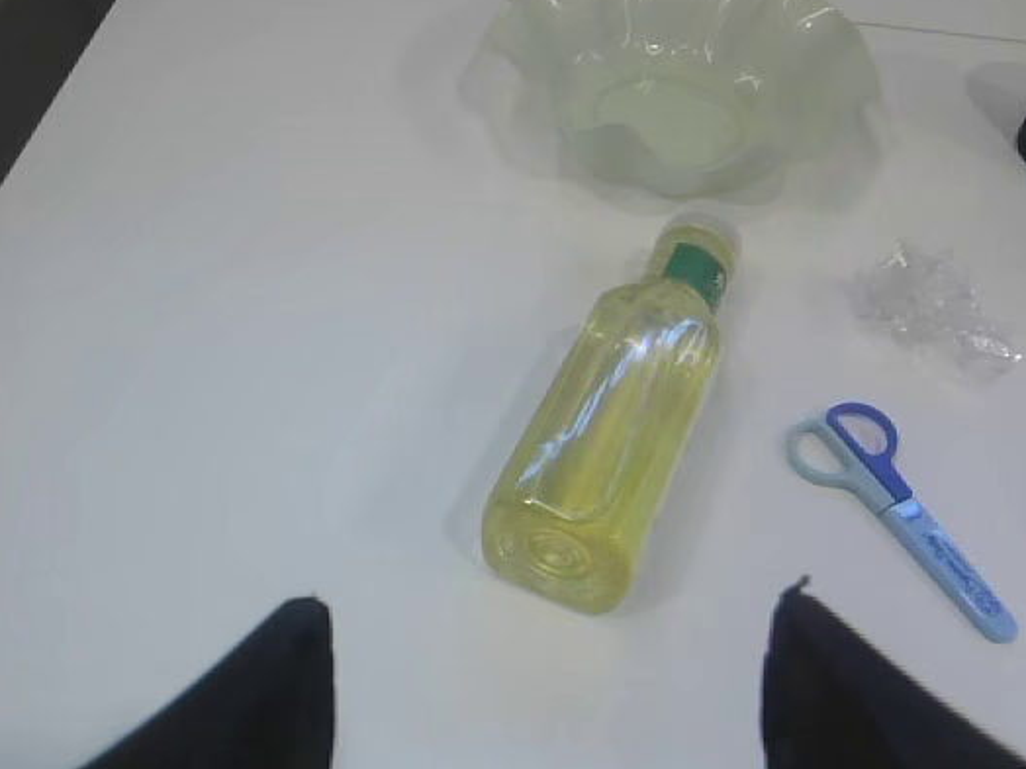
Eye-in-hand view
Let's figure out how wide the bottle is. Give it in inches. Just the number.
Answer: 2.3
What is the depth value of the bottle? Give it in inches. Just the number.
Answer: 14.1
